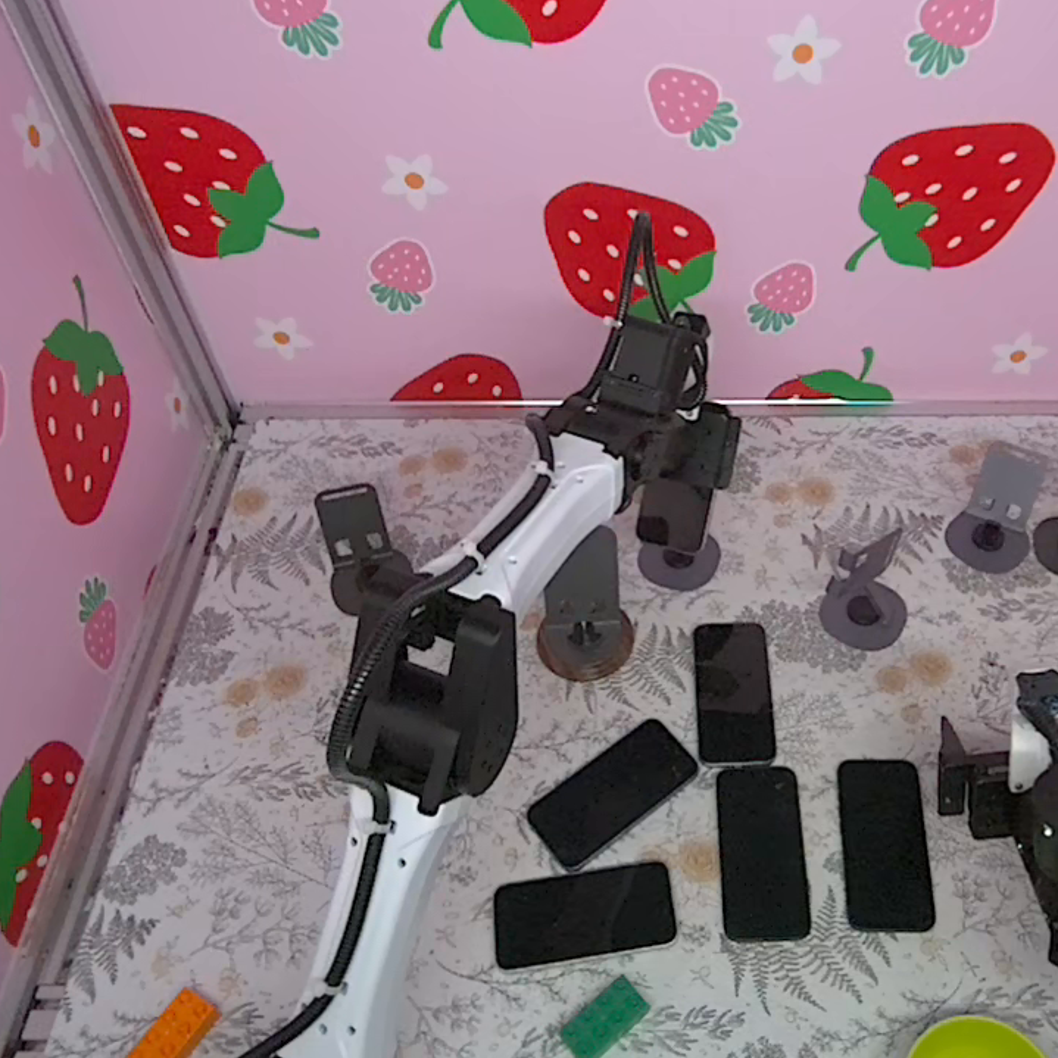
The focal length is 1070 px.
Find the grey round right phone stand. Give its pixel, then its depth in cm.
(991, 531), 110.4 cm
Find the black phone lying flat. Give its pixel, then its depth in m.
(764, 898), 0.881 m
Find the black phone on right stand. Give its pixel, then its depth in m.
(885, 867), 0.894 m
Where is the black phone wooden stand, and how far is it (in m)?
(645, 765), 0.952 m
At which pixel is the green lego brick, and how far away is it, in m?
(614, 1014), 0.810 m
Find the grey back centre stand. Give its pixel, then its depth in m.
(693, 565), 1.106 m
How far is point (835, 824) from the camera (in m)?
0.918
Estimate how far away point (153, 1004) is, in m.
0.826
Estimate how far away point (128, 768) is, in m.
0.981
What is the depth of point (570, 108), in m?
0.986
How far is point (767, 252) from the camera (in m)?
1.122
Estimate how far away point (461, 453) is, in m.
1.203
